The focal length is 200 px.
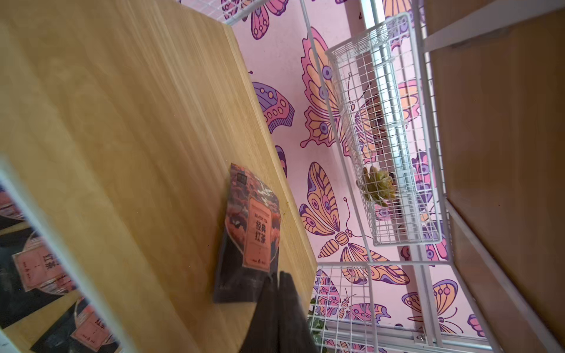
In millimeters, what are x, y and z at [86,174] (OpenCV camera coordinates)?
(-74, 1, 77)

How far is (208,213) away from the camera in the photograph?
0.417 feet

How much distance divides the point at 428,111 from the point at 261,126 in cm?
15.7

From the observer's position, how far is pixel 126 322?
0.079 m

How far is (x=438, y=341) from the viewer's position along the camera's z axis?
1.624 feet

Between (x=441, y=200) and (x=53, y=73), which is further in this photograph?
(x=441, y=200)

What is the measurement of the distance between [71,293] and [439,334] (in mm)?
725

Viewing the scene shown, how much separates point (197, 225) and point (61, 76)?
0.084 meters

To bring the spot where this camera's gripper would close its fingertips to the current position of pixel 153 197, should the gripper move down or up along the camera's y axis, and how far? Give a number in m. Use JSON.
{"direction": "up", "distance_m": 0.039}

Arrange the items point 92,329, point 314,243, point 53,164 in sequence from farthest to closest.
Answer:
point 314,243 > point 92,329 > point 53,164

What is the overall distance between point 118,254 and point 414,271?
0.610m

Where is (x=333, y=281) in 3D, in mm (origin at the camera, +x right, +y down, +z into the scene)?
(168, 301, 590)

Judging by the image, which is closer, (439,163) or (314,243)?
(439,163)

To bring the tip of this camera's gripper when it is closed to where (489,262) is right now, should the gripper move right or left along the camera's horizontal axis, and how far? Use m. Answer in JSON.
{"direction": "right", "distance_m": 0.136}

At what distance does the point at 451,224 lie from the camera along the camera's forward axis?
0.627 ft

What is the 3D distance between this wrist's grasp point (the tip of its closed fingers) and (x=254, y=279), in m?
0.056

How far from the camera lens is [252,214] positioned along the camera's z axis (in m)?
0.158

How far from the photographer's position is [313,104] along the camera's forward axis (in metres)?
0.440

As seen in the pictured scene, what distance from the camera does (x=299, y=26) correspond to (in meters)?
0.398

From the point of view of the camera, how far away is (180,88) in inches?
4.97

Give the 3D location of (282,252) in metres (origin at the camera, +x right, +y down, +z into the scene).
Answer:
(0.005, 0.074, 0.198)

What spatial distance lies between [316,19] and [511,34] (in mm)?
375

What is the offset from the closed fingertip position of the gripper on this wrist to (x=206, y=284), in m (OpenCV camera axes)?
(-0.042, 0.010, 0.020)

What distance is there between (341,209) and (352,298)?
0.273 m

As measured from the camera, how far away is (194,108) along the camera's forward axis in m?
0.134

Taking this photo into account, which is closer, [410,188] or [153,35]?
[153,35]

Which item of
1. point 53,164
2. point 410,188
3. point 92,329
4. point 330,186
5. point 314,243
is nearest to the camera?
point 53,164
